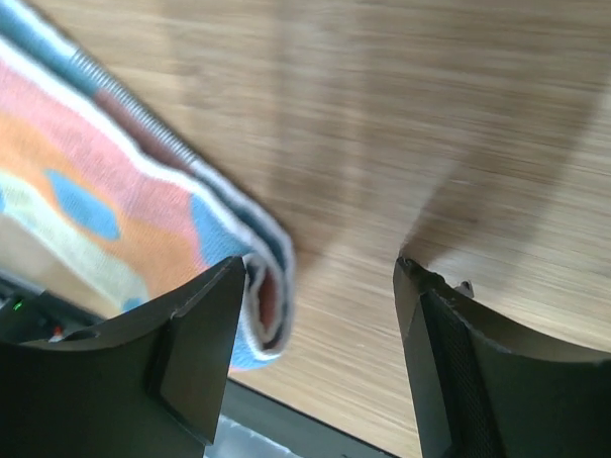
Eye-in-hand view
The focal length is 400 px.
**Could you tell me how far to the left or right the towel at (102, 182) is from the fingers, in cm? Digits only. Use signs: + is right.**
-10.0

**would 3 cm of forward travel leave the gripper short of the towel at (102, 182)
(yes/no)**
yes

